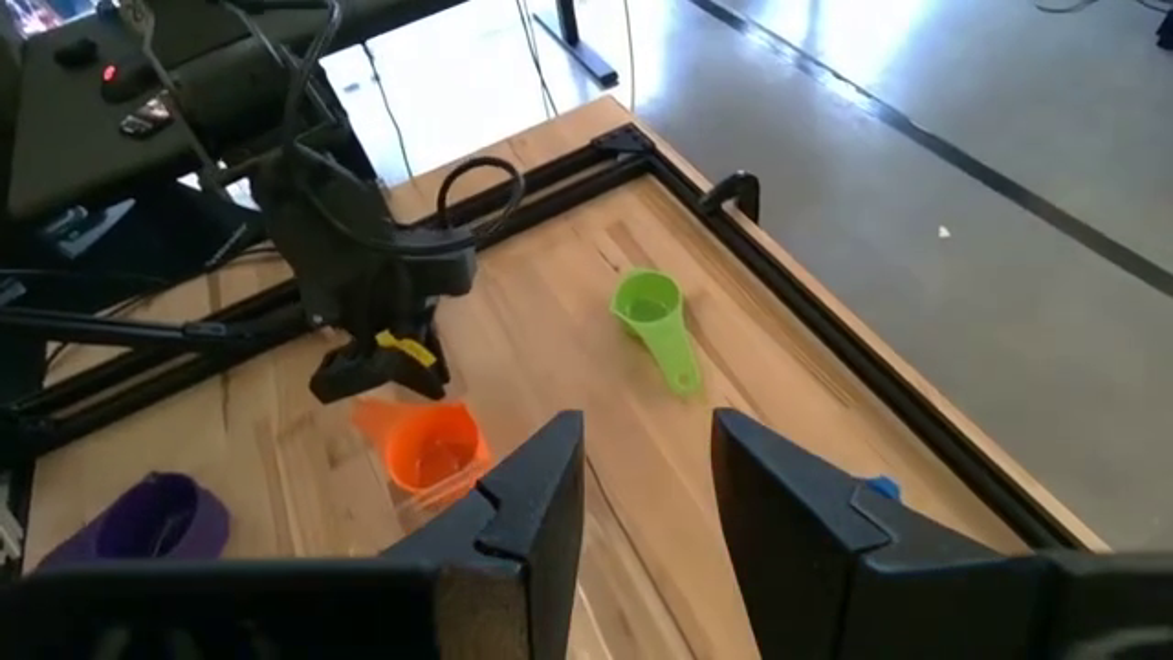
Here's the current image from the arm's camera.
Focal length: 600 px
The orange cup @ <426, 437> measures 93 mm across.
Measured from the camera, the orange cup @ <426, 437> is 515 mm away.
